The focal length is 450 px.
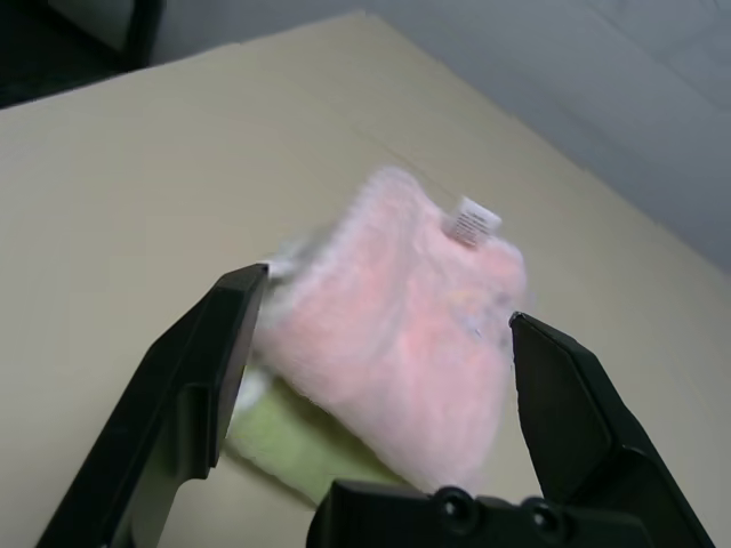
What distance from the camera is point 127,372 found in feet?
0.588

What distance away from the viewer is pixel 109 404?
6.65 inches

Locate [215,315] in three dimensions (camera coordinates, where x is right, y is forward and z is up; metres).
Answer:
(-0.031, 0.094, -0.008)

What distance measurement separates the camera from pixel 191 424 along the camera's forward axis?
81 millimetres

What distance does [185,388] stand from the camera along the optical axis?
0.077m

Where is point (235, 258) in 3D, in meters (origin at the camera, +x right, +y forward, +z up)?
(-0.069, 0.240, 0.010)

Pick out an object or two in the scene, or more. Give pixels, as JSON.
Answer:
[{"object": "towel", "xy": [400, 344]}]

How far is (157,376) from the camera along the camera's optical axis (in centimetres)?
7.8

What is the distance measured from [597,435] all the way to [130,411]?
3.27 inches

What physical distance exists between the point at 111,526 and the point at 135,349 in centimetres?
14.4

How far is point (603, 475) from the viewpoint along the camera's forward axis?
0.084 metres

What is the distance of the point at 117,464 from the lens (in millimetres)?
63

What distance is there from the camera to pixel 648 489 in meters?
0.077
